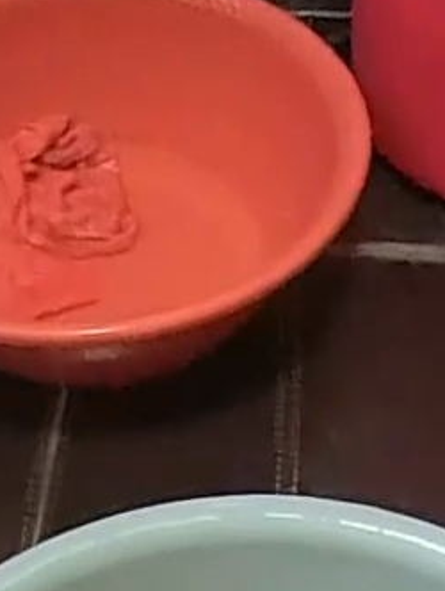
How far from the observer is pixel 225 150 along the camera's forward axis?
795mm

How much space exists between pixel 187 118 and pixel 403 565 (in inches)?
17.83

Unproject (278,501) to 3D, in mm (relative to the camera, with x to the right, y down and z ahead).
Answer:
(26, 94, 446)

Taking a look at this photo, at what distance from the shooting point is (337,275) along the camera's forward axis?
74.4 centimetres

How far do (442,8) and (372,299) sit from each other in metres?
0.203

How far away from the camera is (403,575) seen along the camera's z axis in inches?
17.32

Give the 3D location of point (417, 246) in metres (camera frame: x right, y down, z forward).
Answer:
(0.147, -0.036, 0.763)

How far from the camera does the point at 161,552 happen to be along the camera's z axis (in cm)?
43.7

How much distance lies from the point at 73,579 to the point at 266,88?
44.8cm

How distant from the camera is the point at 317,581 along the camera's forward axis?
452 mm

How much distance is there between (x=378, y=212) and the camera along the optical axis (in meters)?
0.776

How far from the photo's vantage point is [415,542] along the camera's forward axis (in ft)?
1.436

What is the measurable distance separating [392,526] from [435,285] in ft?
1.103

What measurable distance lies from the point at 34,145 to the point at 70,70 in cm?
6.3

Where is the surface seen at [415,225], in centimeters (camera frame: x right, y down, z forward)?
(14.7, -5.2, 77.2)

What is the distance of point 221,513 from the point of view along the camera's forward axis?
445 mm

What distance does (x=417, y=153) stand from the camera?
774 mm
